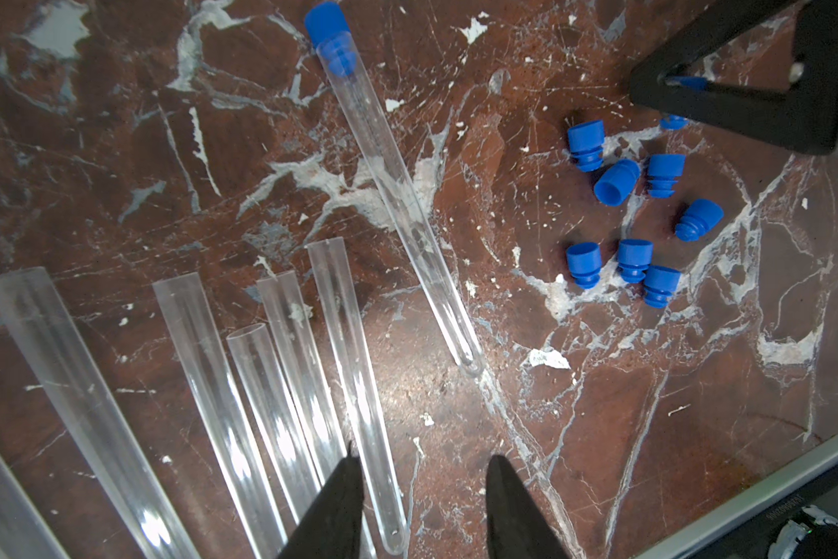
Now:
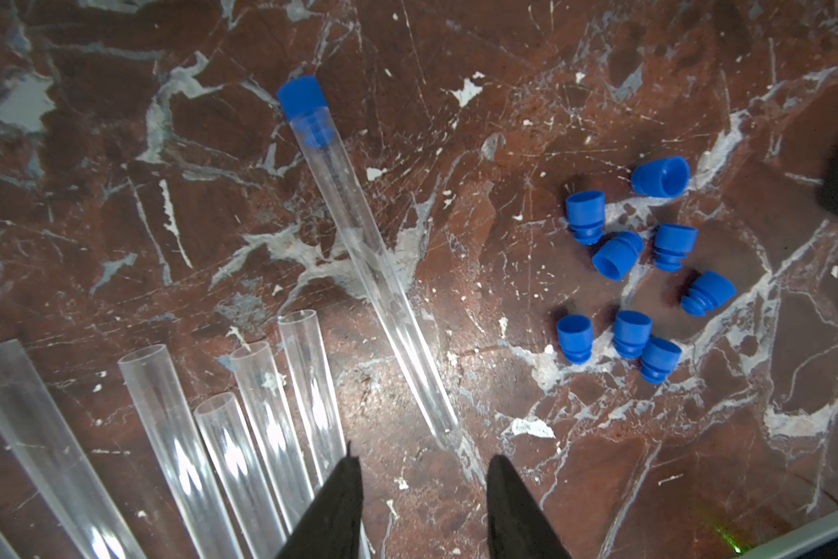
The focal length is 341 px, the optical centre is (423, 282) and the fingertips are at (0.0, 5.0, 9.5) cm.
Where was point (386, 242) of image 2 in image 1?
[408, 170]
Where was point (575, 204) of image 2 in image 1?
[576, 131]
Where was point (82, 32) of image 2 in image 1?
out of view
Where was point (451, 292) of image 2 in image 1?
[467, 222]
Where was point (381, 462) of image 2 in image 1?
[406, 397]
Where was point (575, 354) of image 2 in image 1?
[584, 277]
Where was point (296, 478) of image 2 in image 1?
[324, 416]
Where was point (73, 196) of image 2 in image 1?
[105, 122]
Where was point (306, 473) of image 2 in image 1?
[334, 410]
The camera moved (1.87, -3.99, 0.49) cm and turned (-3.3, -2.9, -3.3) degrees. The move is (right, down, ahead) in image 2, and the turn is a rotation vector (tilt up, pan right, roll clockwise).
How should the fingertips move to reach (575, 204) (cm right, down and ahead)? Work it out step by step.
In image 1: (576, 131)
Lens distortion: small
Corrected for the turn = (576, 131) rotated by (3.3, 2.9, 3.3) degrees = (611, 113)
Parallax in y = 113 - 204 = -91 px
Pixels from centre = 113 - 282 = -169 px
Depth = (focal length * move down - pixels from centre * move ahead) / parallax = (341 * (-3.99) - (-169) * 0.49) / (-91) = (-1360.59 - (-82.81)) / (-91) = -1277.78 / (-91) = 14.0 cm
Right of the camera ≈ 6.3 cm
Down from the camera ≈ -3.0 cm
From the fingertips = (right, down, depth) - fingertips = (6.3, -3.0, 14.0) - (0.0, 5.0, 9.5) = (6.3, -8.0, 4.5) cm
Between the fingers? no
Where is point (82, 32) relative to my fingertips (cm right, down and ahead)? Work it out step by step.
In image 1: out of view, so can't triangulate
Estimated depth ≈ 11.4 cm
Right of the camera ≈ -11.5 cm
Down from the camera ≈ -7.9 cm
From the fingertips = (right, down, depth) - fingertips = (-11.5, -7.9, 11.4) - (0.0, 5.0, 9.5) = (-11.5, -12.9, 1.9) cm
Between the fingers? no
